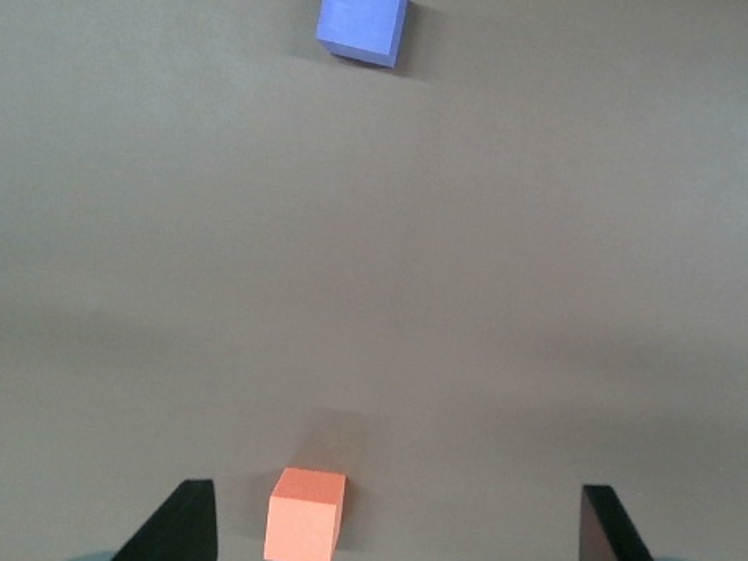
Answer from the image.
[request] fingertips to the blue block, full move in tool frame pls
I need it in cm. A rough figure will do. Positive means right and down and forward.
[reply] -5, -21, 35
